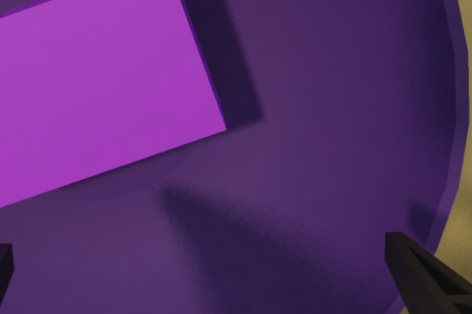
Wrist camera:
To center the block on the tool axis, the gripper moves 29 millimetres left and 25 millimetres up.
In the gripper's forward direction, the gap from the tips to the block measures 36 millimetres.
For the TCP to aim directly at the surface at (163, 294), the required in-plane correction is 10 millimetres left and 43 millimetres down.
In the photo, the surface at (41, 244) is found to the left of the gripper.
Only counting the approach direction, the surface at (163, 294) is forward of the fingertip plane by 54 millimetres.
